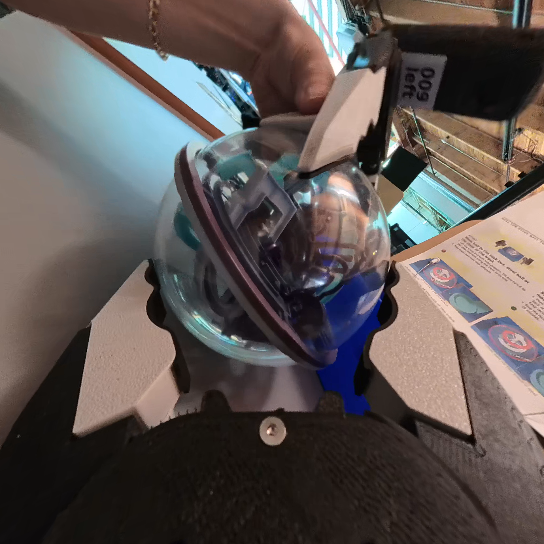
**Question:** Please tell me the depth of pixel column 395, row 232 as seen from the camera.
**Answer:** Approx. 252.3 centimeters

**Question:** How distant is pixel column 503, row 79 from pixel column 295, row 302?
**Answer:** Approx. 18.8 centimeters

**Question:** So is pixel column 110, row 390 further from the camera than 2.8 centimeters, would you say?
**Answer:** Yes

